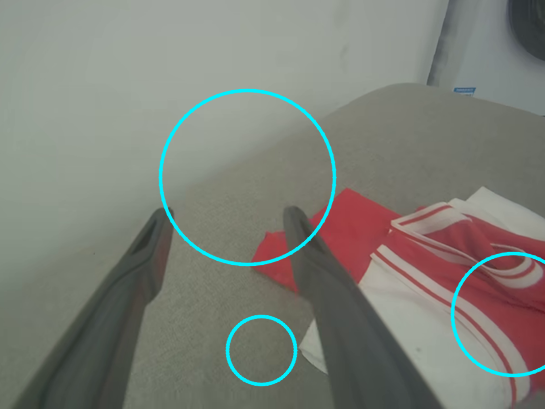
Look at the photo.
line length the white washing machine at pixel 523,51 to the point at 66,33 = 128.7cm
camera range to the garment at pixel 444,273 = 24.8cm
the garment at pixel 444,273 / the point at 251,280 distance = 17.3cm
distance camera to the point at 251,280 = 29.0cm
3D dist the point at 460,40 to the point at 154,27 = 103.3cm
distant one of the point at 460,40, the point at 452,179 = the point at 460,40
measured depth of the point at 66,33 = 34.2cm
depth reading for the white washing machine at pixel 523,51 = 93.6cm
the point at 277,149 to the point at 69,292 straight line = 36.9cm
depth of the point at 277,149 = 48.7cm
